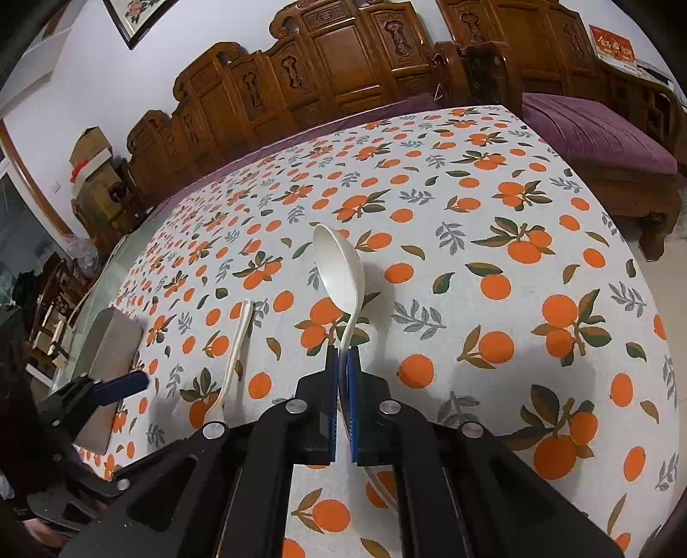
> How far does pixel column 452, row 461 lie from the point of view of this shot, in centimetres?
6.2 centimetres
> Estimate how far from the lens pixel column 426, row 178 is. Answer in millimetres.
257 millimetres
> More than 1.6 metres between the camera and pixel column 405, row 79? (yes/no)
No
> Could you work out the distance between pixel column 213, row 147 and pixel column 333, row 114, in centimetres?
72.1 centimetres
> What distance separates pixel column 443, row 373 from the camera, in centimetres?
13.7 centimetres
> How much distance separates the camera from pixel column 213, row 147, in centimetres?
119.8 centimetres
